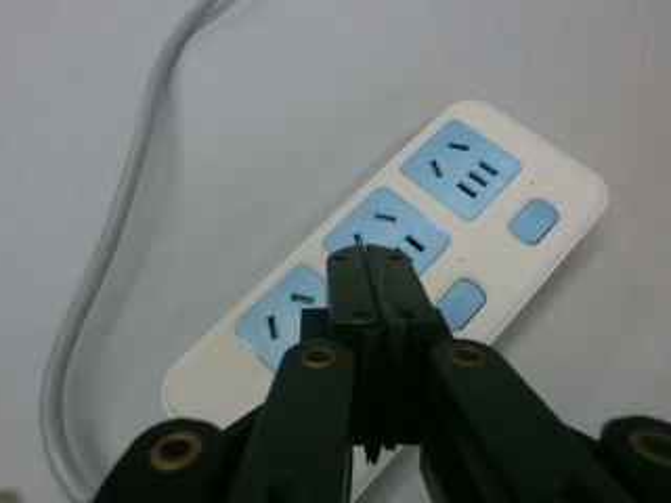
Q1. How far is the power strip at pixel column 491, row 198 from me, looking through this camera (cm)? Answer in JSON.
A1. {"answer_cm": 16.7}

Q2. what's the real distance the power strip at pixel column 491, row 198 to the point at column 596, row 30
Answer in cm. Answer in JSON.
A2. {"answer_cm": 14.4}

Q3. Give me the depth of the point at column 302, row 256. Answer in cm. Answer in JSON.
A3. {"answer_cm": 16.3}

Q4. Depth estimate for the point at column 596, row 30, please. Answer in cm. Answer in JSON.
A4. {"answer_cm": 23.9}

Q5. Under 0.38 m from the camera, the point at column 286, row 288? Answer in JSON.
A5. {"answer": true}

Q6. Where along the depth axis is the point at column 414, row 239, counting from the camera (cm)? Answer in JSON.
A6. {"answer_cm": 16.3}

